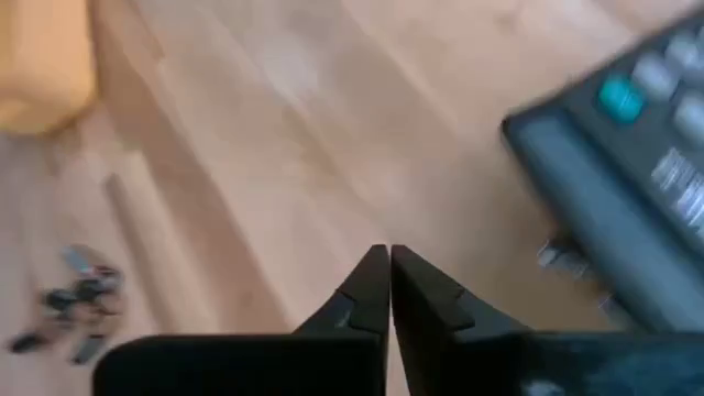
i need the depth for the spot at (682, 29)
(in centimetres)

13.9

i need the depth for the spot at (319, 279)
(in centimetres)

19.8

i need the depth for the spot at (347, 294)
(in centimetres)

7.3

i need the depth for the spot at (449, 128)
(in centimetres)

18.7

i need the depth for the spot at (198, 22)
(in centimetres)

26.6

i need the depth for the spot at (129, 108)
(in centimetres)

27.7

